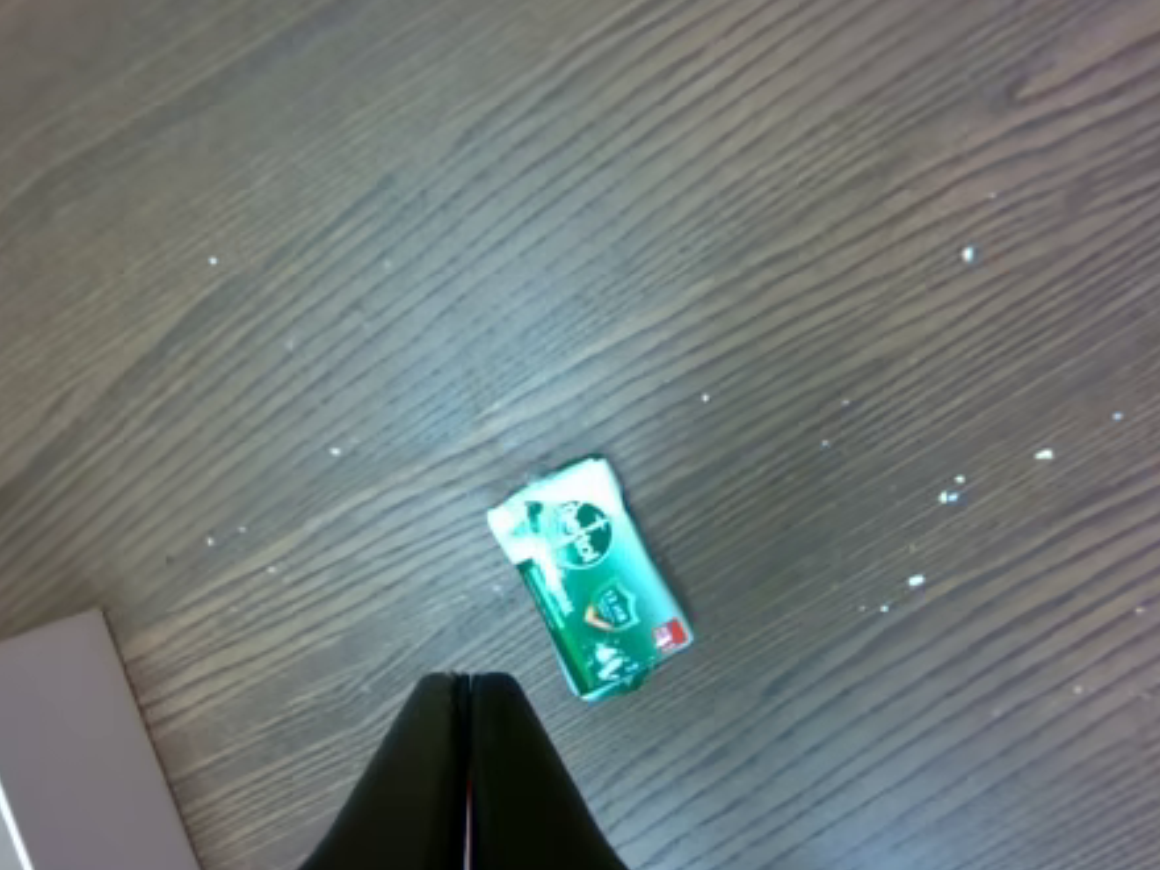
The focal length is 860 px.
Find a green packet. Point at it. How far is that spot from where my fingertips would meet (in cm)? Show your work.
Where the fingertips would meet: at (452, 722), depth ≈ 9.5 cm
Green packet: at (562, 528), depth ≈ 35.7 cm
Ahead = object depth - fingertip depth = 35.7 - 9.5 = 26.2 cm
Right of the fingertips ≈ 4.6 cm
Down from the fingertips ≈ 1.5 cm
Straight-line distance = √(ahead² + right² + down²) = √(26.2² + 4.6² + 1.5²) = 26.6 cm
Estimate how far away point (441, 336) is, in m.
0.395
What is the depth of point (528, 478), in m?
0.388
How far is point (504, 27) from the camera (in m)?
0.394
